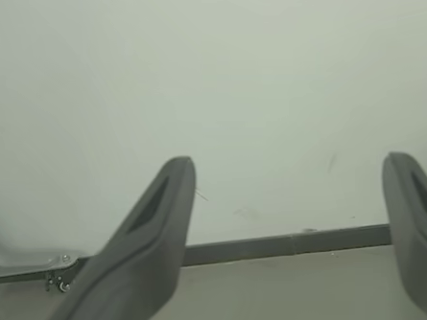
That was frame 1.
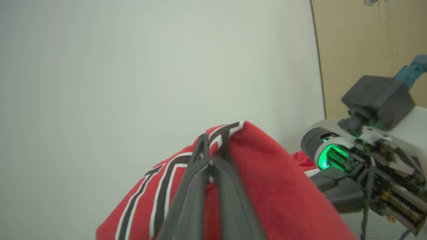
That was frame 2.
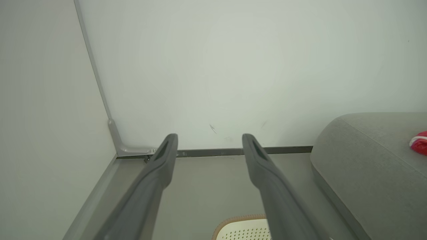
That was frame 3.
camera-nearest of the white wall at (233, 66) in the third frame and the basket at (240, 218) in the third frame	basket
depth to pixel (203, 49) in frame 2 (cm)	82.1
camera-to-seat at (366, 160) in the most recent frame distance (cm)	46.7
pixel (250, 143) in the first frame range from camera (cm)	84.9
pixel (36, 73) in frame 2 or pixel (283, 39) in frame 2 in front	pixel (36, 73) in frame 2
